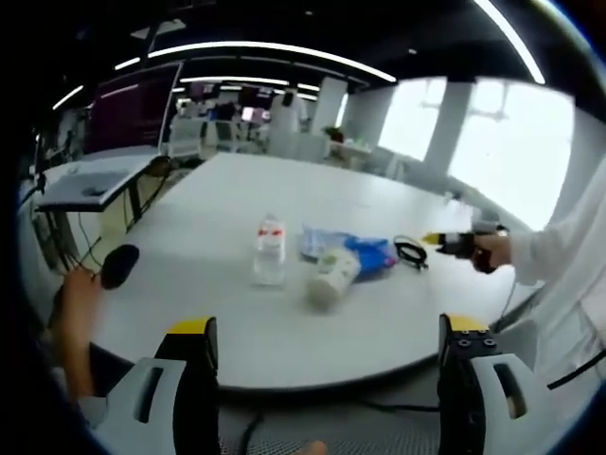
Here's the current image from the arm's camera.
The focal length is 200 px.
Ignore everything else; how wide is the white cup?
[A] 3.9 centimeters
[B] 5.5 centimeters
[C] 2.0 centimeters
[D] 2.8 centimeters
B
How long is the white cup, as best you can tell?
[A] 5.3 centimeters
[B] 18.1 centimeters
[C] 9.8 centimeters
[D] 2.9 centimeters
C
